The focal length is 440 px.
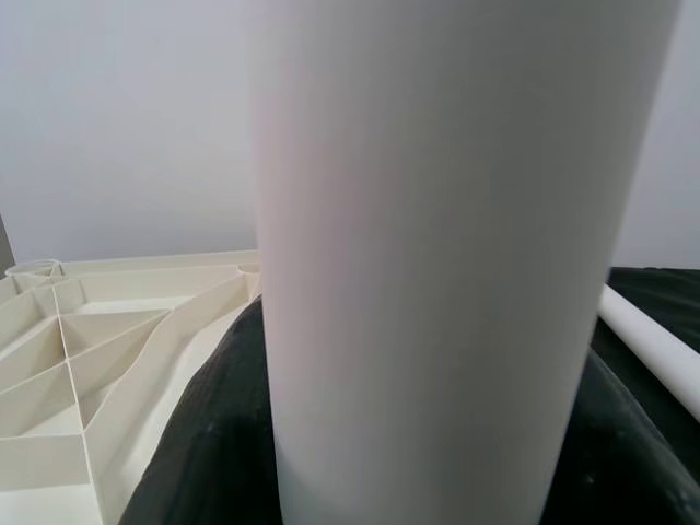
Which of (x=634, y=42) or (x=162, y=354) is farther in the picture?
(x=162, y=354)

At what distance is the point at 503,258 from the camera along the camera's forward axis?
52mm

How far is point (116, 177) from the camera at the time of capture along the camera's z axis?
59.6 cm

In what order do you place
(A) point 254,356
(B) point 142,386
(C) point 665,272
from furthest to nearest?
(C) point 665,272
(B) point 142,386
(A) point 254,356

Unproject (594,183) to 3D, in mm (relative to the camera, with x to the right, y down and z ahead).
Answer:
(28, -9, 51)

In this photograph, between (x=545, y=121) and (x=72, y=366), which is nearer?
(x=545, y=121)

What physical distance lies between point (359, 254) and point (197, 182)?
1.887 feet

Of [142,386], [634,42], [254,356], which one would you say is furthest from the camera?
[142,386]

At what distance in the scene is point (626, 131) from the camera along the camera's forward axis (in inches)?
1.97

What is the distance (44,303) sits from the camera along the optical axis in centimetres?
46.1

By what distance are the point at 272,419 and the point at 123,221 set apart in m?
0.64

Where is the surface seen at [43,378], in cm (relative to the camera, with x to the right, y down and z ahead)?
(-22.2, 8.8, 31.7)

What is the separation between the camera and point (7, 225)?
642 mm

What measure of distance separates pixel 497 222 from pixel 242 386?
40 mm

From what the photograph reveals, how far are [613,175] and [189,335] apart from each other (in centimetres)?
40.1

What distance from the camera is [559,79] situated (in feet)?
0.15

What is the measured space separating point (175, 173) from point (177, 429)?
1.903 ft

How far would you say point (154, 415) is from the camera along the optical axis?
0.952 feet

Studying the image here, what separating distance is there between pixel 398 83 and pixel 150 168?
612mm

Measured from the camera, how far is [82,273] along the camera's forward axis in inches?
20.50

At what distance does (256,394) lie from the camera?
2.40 inches

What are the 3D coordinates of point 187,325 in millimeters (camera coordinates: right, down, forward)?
(-154, 64, 415)
